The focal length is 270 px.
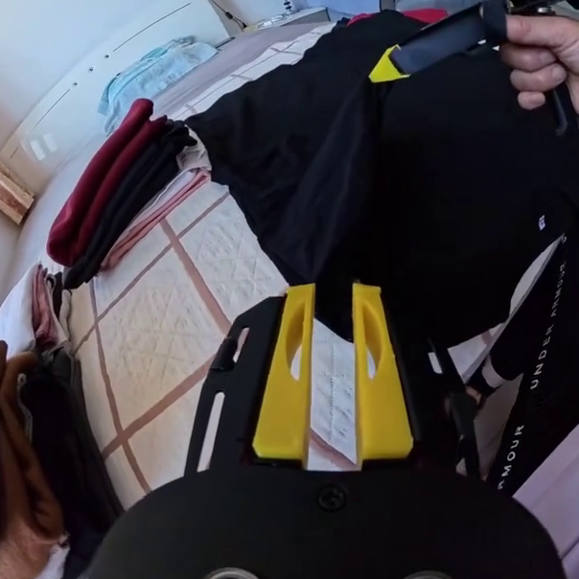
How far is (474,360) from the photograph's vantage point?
0.740 ft

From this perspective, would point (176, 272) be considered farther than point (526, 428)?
Yes

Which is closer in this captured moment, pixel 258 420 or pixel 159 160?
pixel 258 420

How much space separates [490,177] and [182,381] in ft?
1.32

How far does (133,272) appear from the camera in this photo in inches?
15.24

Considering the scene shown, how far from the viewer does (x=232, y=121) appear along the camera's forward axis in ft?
1.56

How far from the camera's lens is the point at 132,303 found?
0.35 m

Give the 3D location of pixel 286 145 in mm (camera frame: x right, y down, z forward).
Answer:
(-9, -214, 369)

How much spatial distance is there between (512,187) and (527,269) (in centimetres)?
9.6

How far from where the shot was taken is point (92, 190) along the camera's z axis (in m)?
0.33

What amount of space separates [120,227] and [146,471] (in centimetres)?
35.3

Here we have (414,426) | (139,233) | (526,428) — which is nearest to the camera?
(414,426)

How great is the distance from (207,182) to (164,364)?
297 millimetres

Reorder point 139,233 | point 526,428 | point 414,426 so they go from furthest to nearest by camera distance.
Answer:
point 139,233, point 526,428, point 414,426

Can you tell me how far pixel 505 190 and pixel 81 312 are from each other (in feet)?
2.19

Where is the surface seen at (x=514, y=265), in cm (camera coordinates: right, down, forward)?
(23.3, -2.7, 21.7)

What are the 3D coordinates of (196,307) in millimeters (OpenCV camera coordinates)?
(-105, 20, 297)

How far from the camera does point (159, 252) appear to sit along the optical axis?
1.246ft

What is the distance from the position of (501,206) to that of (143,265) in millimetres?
481

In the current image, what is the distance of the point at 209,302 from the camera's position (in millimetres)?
294

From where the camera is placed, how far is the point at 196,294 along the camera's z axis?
0.31 m

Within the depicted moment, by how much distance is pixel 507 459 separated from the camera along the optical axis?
0.632 feet

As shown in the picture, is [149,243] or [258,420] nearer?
[258,420]
